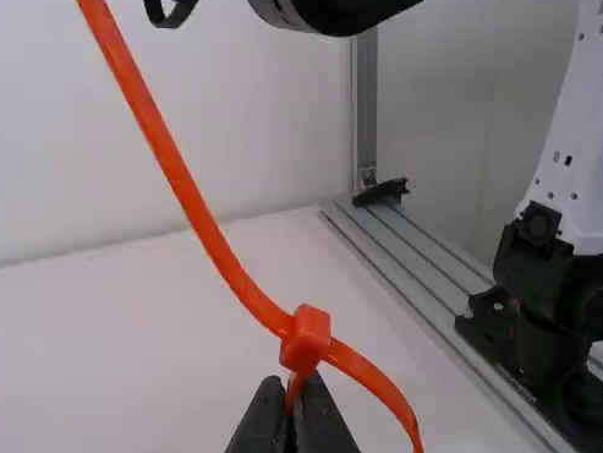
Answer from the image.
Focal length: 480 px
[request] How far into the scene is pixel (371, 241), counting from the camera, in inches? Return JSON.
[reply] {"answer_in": 29.7}
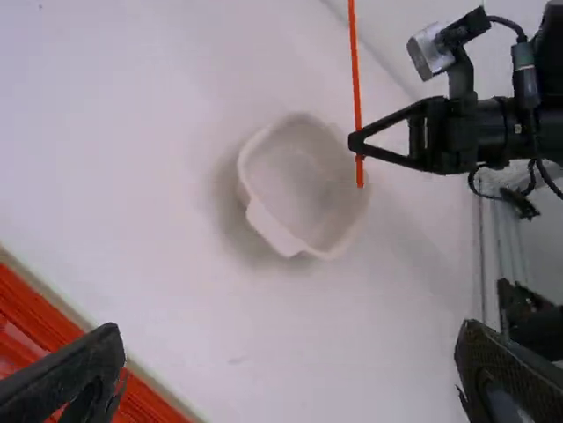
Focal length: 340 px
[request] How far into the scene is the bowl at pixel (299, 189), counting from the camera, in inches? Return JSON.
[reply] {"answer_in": 16.3}
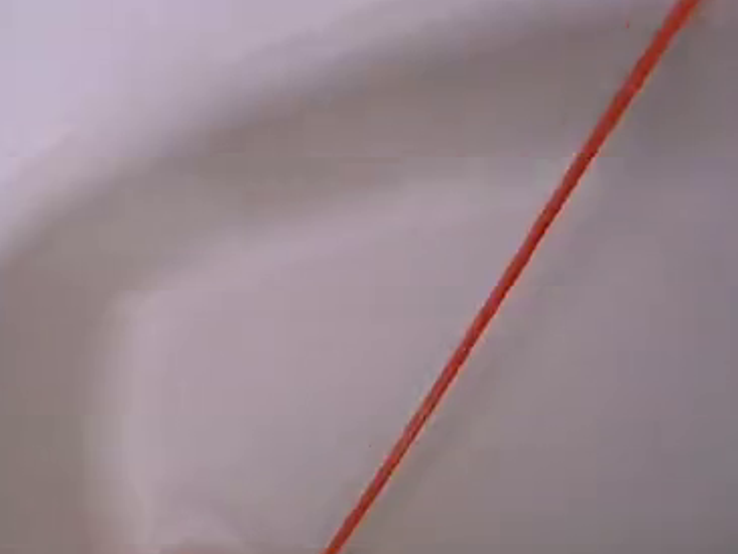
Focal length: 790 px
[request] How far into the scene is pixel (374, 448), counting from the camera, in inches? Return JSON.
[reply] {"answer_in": 6.4}
